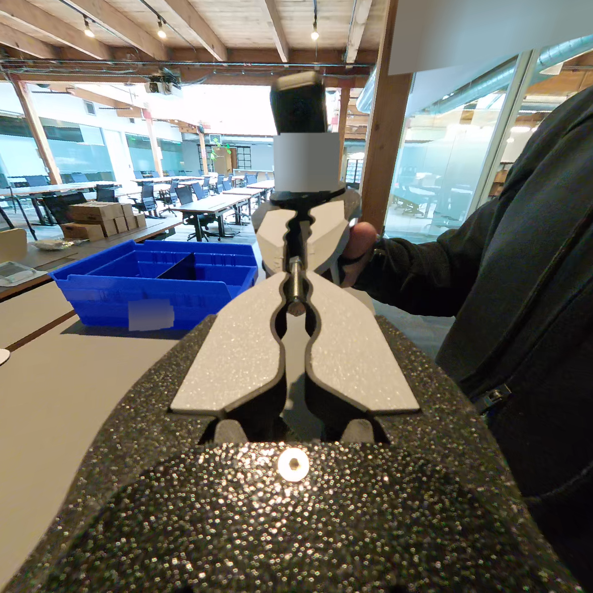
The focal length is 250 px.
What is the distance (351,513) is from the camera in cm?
4.4

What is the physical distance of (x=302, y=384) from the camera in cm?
34.5

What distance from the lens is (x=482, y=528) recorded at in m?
0.043

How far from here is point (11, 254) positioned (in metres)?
1.534

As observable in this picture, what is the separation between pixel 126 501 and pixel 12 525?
0.962ft

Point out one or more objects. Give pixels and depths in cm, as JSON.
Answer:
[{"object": "blue plastic divided bin", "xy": [154, 282], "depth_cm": 38.7}]

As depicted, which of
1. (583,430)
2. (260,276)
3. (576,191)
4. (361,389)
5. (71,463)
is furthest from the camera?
(260,276)

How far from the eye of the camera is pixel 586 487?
16.0 cm

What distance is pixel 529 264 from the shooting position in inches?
8.96

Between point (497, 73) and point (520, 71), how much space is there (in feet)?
1.479

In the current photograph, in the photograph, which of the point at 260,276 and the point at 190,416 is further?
the point at 260,276

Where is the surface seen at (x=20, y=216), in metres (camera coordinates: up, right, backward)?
(1.551, -5.347, -4.815)

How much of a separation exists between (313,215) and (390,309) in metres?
2.237

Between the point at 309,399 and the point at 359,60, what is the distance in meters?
6.612

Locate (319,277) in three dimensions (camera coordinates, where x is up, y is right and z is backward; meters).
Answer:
(0.009, 0.011, -0.121)

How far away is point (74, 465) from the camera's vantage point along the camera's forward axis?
0.242 metres

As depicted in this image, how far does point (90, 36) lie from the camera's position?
4.182 m

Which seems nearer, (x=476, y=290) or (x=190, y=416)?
(x=190, y=416)
